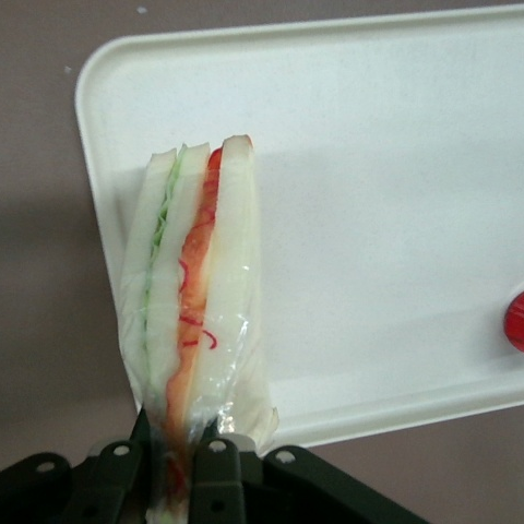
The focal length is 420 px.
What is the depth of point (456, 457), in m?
0.336
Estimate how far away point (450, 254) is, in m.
0.288
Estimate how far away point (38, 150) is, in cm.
23.8
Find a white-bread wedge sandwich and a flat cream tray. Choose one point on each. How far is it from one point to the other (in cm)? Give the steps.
White-bread wedge sandwich: at (195, 300), depth: about 13.3 cm
Flat cream tray: at (413, 164), depth: about 26.8 cm
Difference in the image plane: about 14.5 cm
Depth difference = 26.8 - 13.3 = 13.5 cm
Total distance = sqrt(difference in the image plane^2 + depth difference^2) = sqrt(14.5^2 + 13.5^2) = 19.8 cm
